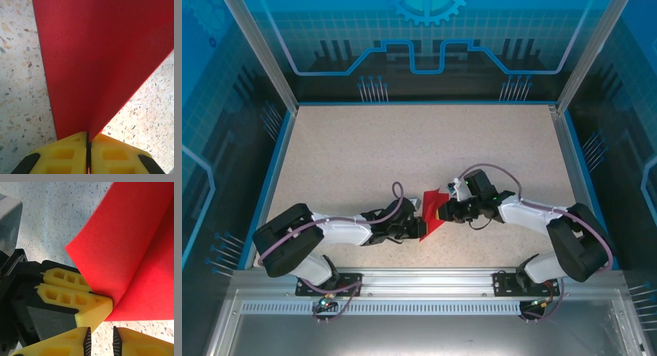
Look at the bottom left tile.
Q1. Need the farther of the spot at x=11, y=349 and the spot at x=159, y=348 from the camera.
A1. the spot at x=11, y=349

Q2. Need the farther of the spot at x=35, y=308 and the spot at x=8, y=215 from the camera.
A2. the spot at x=35, y=308

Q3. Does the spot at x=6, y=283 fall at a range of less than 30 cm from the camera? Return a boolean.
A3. true

